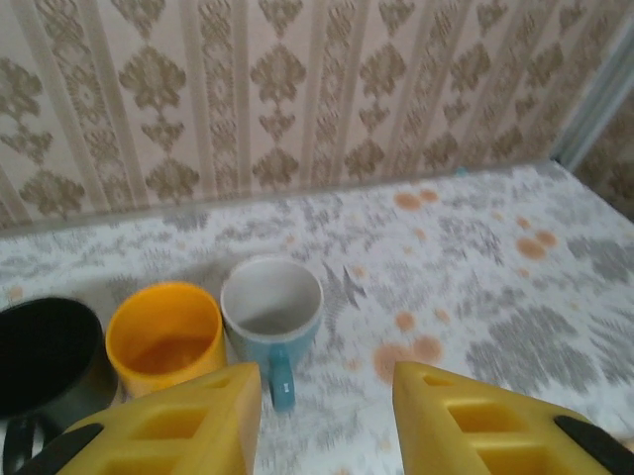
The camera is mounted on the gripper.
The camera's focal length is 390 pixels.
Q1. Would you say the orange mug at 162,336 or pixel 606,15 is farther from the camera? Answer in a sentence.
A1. Of the orange mug at 162,336 and pixel 606,15, the one farther from the camera is pixel 606,15.

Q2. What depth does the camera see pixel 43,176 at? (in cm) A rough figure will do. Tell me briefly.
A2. Measured from the camera, pixel 43,176 is 45 cm away.

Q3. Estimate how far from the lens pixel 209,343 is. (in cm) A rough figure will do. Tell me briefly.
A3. The depth of pixel 209,343 is 35 cm.

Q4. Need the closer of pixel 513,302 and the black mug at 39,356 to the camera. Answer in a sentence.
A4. Of pixel 513,302 and the black mug at 39,356, the one in front from the camera's view is the black mug at 39,356.

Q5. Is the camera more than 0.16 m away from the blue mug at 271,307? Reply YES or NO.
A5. YES

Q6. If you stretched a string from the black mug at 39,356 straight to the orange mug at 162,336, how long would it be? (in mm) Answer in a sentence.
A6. The 3D distance between the black mug at 39,356 and the orange mug at 162,336 comes to 90 mm.

